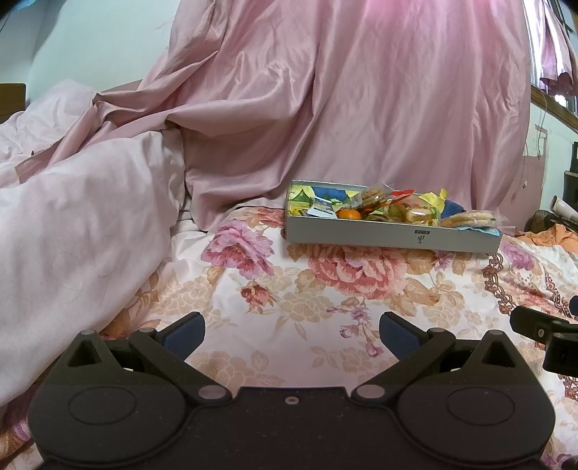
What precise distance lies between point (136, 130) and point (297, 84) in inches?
13.55

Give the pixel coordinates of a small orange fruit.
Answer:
[349,214]

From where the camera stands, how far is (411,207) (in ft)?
1.154

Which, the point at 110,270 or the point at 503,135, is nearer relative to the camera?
the point at 110,270

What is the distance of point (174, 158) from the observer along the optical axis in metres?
0.379

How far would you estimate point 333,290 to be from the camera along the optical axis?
352mm

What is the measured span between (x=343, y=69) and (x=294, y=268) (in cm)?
52.7

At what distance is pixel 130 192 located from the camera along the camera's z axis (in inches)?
9.86

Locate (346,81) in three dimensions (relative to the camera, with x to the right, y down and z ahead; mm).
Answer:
(137, -420, 571)

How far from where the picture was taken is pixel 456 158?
628 millimetres

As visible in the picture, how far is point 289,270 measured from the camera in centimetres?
37.4

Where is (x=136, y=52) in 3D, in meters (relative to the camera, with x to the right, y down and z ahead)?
(-0.486, -0.616, 0.569)

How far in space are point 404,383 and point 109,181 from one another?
0.288 m

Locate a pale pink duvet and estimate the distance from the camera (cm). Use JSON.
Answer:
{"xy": [72, 224], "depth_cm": 17.1}

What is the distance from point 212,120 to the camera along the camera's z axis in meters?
0.371

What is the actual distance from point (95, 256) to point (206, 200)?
0.278 m

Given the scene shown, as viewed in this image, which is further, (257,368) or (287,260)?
(287,260)

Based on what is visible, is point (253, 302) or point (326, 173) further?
point (326, 173)

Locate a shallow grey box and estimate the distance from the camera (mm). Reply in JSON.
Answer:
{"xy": [390, 237], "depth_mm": 333}

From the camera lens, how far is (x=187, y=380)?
0.205 ft
